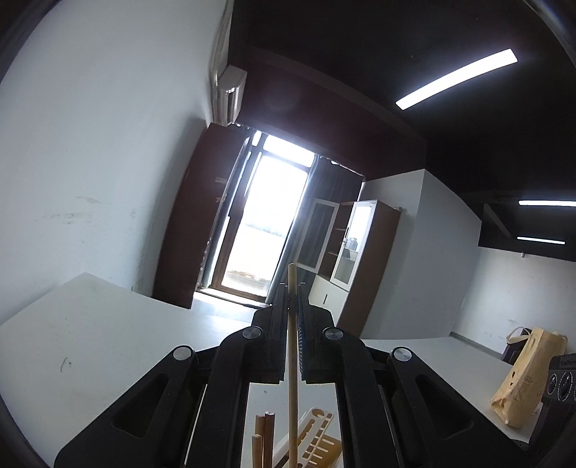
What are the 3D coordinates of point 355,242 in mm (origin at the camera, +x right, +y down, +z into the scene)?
(720, 51, 2461)

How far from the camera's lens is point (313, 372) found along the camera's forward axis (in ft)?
0.218

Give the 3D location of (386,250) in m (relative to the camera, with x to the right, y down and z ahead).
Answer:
(1.061, 0.139, 2.335)

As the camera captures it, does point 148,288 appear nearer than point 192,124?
No

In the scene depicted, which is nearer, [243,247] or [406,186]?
[406,186]

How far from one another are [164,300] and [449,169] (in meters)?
3.794

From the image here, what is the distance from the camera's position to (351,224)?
104.91 inches

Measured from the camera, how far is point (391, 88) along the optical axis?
68.12 inches

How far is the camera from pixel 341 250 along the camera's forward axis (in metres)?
2.658

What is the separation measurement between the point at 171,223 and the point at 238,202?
1310 mm

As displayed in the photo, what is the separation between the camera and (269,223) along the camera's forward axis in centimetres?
325.3

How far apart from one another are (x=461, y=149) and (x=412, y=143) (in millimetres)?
703

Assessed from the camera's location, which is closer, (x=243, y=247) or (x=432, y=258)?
(x=432, y=258)

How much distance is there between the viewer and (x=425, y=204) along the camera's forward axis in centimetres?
214.0

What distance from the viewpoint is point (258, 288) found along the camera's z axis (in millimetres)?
3276

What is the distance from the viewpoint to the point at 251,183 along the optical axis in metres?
3.151

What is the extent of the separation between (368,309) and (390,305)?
29.3 cm

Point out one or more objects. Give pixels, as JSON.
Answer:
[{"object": "yellow paper bag", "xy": [522, 378]}, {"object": "pale wooden chopstick", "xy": [292, 360]}]
